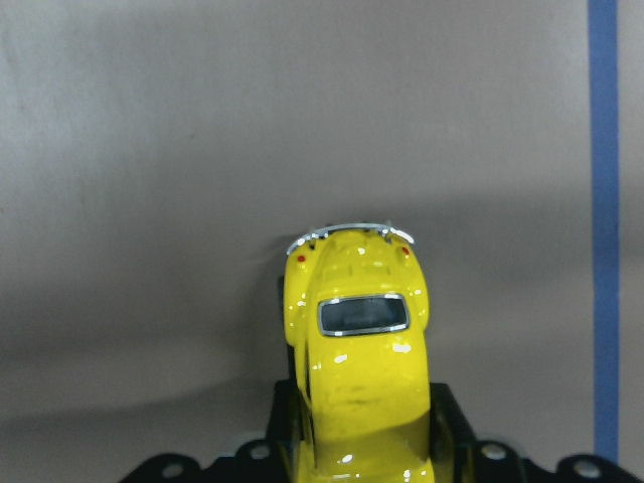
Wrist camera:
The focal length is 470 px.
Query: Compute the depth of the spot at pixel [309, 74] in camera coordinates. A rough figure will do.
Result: 0.15 metres.
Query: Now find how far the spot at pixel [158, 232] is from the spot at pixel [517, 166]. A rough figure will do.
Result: 0.13 metres.
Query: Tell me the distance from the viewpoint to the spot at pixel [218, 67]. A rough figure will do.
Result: 0.15 metres.
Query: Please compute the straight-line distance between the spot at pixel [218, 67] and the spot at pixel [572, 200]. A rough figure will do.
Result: 0.13 metres.
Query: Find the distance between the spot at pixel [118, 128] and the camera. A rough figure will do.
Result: 0.15 metres.
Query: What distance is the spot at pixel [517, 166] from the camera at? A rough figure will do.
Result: 0.16 metres.
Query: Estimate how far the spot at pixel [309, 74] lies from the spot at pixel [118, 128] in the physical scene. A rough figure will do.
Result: 0.06 metres.
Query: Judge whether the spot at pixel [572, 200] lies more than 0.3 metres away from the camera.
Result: No.
